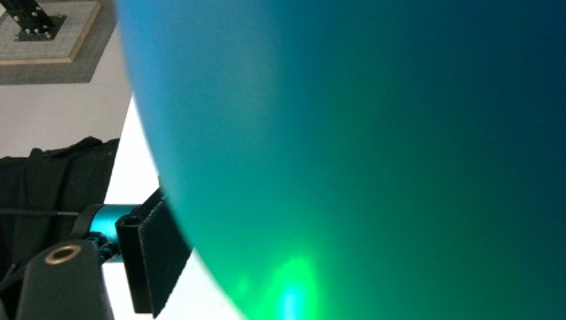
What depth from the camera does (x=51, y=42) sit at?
1.236 m

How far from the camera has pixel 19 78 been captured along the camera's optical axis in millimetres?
1174

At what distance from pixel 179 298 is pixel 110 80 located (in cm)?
124.4

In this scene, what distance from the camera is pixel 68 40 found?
1.236m

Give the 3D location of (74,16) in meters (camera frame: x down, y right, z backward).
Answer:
(-0.659, -0.958, -1.323)

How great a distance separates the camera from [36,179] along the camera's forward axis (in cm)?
31.2

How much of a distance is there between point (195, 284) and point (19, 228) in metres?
0.248

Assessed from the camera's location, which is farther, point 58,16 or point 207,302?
point 58,16

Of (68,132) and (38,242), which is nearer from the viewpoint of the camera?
(38,242)

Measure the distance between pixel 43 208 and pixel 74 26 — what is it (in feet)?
4.507

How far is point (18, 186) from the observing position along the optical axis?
1.007 ft

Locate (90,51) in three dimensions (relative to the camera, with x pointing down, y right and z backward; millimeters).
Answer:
(-470, -832, -1245)

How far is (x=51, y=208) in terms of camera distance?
29.3 cm

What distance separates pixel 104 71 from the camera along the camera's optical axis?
117.9cm

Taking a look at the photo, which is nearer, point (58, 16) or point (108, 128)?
point (108, 128)

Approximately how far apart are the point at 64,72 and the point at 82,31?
0.750 feet

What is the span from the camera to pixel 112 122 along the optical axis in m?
1.043
